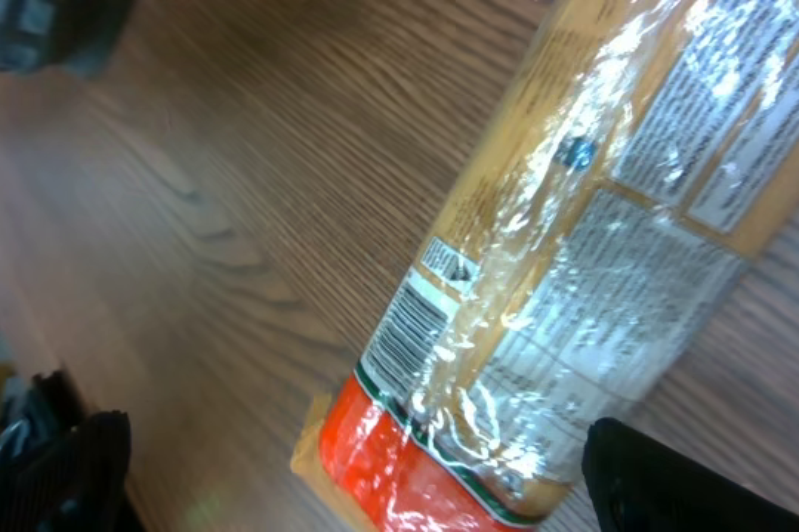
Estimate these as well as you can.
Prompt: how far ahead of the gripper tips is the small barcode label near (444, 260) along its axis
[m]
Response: 0.075

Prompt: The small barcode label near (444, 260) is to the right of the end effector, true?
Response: Yes

